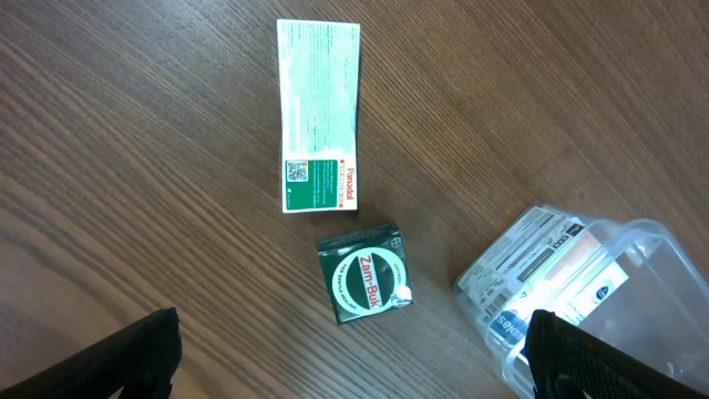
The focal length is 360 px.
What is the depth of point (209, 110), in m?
0.243
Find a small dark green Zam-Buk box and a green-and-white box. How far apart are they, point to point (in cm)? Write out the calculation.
Small dark green Zam-Buk box: at (362, 256), depth ≈ 25.7 cm
Green-and-white box: at (318, 44), depth ≈ 21.9 cm
Offset in the image plane ≈ 13.8 cm
Depth offset = 25.7 - 21.9 = 3.8 cm
Total distance = √(offset in the image plane² + depth offset²) = √(13.8² + 3.8²) = 14.3 cm
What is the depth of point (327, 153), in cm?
23.5
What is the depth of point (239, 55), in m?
0.239
